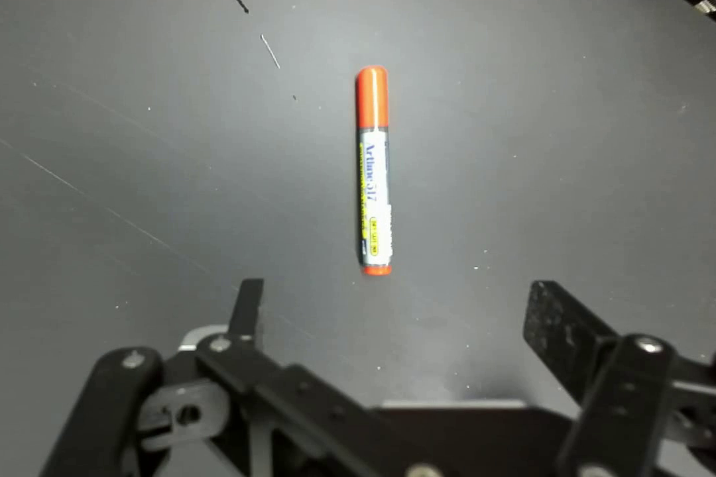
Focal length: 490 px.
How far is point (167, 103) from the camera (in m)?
0.31
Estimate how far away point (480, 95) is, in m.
0.32
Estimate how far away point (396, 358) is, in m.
0.34
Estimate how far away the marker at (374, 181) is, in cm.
30.7
